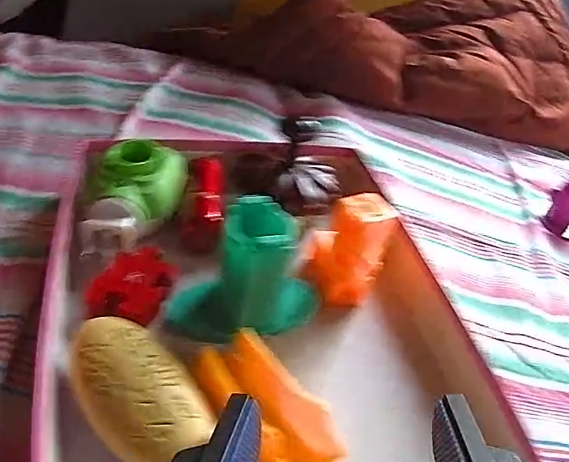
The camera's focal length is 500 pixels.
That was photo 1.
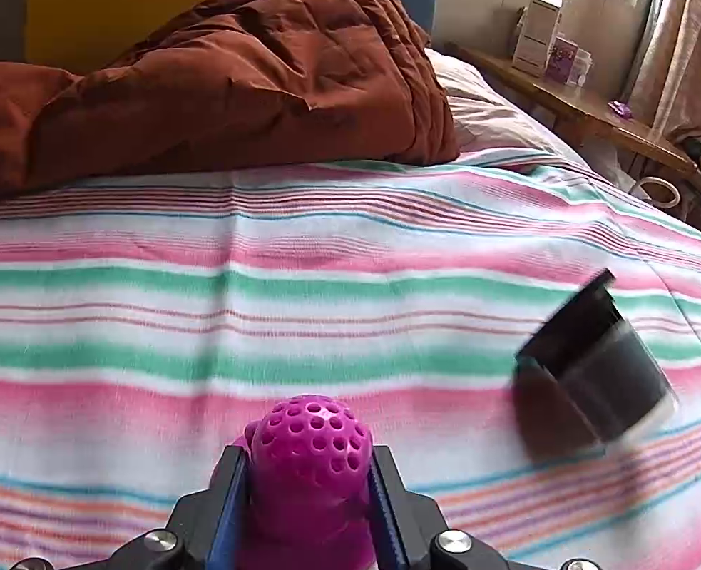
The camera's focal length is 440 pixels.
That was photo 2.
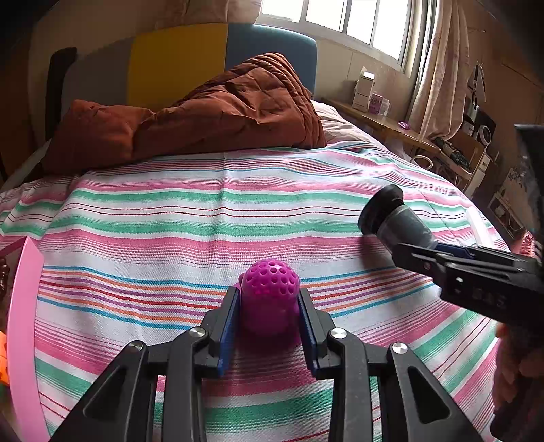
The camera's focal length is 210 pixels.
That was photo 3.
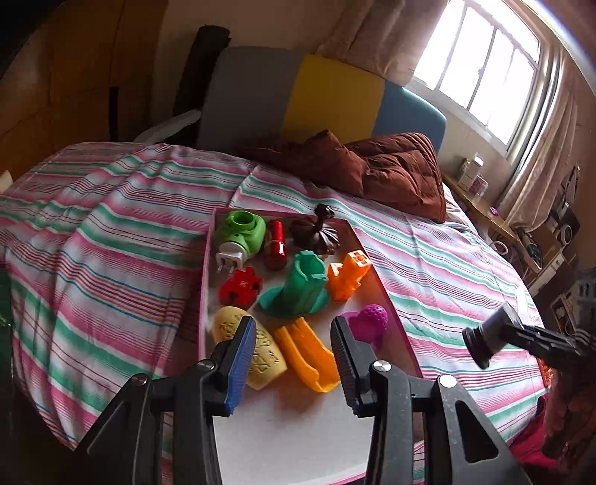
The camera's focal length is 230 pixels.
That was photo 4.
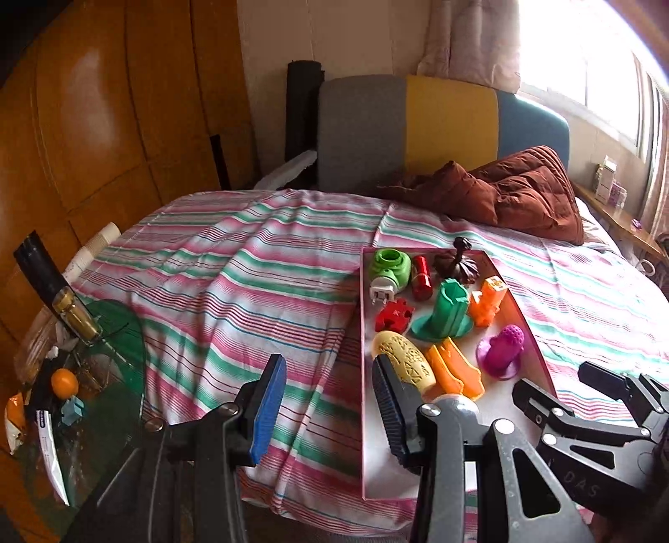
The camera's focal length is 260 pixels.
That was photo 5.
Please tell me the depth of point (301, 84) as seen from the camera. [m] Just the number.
0.897
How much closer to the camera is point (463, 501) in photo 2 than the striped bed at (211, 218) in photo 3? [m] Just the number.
0.044
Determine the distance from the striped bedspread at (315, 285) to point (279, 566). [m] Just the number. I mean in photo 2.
0.120
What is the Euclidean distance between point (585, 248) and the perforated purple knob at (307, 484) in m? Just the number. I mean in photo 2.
0.270
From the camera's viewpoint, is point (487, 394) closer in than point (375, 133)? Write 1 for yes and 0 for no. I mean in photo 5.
1
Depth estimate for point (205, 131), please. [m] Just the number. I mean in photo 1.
0.383
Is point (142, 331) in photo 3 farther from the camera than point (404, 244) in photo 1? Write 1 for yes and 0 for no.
0
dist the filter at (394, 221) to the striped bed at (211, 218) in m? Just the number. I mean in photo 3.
0.155
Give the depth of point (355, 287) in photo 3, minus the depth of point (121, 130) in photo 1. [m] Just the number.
-0.203
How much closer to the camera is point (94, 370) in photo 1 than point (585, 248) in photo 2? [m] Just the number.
0.106
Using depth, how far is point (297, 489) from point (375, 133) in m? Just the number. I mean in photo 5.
1.084
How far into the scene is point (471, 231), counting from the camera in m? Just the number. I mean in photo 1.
0.355
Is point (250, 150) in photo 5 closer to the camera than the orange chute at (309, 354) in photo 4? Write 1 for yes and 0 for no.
0
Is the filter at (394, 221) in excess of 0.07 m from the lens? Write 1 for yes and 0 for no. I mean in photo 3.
1
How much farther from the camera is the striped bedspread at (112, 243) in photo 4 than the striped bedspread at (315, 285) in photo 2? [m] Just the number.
0.034
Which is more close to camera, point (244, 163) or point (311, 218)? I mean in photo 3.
point (311, 218)
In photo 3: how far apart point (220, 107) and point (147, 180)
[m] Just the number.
0.138
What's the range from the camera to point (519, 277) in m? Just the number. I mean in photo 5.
0.323
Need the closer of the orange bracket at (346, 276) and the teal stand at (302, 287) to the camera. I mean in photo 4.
teal stand
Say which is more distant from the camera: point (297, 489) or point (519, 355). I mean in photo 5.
point (519, 355)
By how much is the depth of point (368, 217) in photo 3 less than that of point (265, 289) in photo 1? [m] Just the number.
0.051
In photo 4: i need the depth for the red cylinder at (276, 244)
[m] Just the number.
0.254
